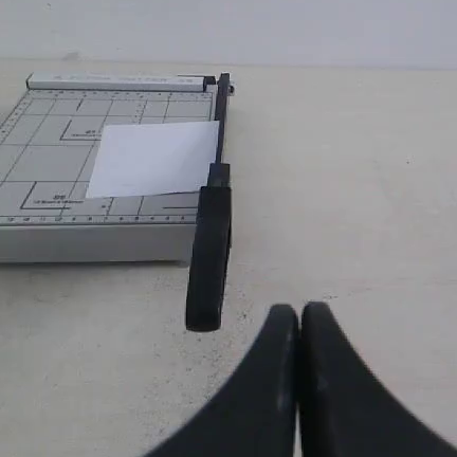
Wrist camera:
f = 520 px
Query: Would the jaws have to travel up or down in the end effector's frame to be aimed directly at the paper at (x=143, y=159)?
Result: Down.
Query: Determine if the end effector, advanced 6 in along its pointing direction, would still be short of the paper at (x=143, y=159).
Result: Yep.
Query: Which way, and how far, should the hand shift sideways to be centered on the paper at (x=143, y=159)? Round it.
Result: 12 cm to the left.
